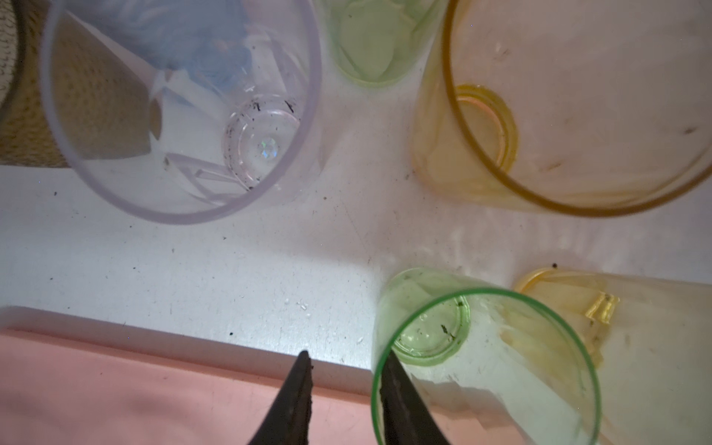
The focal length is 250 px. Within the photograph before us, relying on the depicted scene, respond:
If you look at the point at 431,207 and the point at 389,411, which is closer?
the point at 389,411

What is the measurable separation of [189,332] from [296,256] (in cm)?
8.7

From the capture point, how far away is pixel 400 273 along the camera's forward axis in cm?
15.9

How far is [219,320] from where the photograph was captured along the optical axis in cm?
16.6

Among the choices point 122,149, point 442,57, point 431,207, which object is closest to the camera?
point 442,57

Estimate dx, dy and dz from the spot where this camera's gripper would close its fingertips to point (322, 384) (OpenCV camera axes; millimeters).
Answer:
(-11, 48, 68)

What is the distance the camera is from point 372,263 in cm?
16.0

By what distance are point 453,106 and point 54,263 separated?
25.4cm

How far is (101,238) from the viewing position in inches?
6.61

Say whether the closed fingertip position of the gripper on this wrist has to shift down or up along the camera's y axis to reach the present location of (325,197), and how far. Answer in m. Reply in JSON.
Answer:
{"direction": "up", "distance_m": 0.065}

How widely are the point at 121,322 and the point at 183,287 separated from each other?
0.163ft

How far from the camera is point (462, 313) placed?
157mm

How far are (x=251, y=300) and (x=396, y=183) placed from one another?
0.387ft

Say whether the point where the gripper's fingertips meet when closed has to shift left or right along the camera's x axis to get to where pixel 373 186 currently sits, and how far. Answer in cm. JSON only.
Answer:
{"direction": "right", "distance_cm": 2.1}

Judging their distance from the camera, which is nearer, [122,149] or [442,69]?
[442,69]

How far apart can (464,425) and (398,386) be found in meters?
0.126

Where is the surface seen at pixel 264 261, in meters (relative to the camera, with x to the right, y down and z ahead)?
(-0.050, 0.024, 0.163)

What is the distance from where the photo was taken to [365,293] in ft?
0.526

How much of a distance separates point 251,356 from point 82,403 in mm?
121

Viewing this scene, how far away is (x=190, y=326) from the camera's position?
0.547 feet

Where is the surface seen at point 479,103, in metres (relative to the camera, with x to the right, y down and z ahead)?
(0.084, -0.067, 0.152)

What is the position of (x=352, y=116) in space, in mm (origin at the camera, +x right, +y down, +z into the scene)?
(6, -62, 157)

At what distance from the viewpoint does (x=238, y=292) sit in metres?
0.164

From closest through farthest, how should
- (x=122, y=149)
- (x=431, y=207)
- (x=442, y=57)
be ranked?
(x=442, y=57) → (x=122, y=149) → (x=431, y=207)

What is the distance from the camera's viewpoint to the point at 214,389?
16.4cm

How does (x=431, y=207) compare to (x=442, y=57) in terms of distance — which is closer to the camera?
(x=442, y=57)

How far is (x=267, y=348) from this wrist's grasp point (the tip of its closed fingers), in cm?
8.9
